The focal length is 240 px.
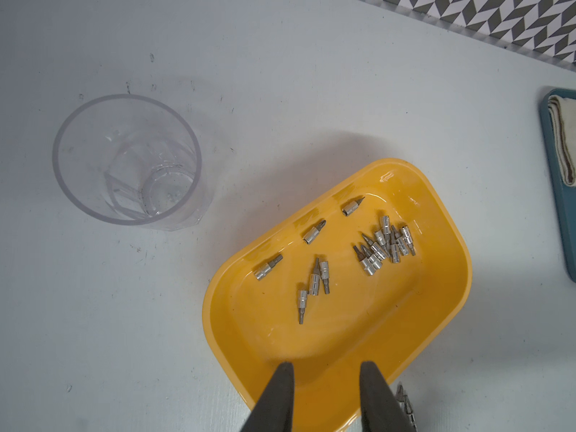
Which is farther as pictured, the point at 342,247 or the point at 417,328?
the point at 342,247

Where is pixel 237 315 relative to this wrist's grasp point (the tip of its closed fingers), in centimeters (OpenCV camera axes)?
(-5.8, 4.2, 15.7)

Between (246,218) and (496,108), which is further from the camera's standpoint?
(496,108)

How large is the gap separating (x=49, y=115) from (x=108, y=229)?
4.61 inches

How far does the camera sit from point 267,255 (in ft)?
0.864

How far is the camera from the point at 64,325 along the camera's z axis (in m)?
0.230

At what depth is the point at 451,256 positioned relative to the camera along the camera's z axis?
250mm

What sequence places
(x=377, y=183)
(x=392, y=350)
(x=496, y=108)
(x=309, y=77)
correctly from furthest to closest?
1. (x=496, y=108)
2. (x=309, y=77)
3. (x=377, y=183)
4. (x=392, y=350)

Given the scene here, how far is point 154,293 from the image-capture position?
0.245m

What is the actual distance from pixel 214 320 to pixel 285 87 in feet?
0.860

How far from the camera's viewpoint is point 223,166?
0.279 metres

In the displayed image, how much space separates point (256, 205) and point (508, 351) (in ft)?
1.290

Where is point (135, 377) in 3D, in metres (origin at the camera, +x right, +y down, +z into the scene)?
(-0.141, 0.141, 0.232)

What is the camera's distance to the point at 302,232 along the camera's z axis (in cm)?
27.5

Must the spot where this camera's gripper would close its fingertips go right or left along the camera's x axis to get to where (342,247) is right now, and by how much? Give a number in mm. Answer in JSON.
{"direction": "right", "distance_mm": 59}

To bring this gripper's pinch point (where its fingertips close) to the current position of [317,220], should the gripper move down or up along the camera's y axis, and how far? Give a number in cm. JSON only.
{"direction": "up", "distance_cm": 4.8}

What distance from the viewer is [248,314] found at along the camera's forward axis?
253 mm

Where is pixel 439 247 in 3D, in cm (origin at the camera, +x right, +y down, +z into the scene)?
(17.3, 3.4, 26.3)

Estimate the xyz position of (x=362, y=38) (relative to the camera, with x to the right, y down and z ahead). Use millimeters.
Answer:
(107, -236, 344)

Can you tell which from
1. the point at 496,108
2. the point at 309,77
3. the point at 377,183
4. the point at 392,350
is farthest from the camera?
the point at 496,108

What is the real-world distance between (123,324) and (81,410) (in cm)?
7.2

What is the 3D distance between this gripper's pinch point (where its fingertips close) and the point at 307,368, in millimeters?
190

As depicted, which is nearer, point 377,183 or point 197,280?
point 197,280

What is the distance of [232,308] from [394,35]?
0.418m

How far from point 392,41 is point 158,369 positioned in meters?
0.484

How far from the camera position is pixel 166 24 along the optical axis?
0.964 feet

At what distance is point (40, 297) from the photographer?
0.231 m
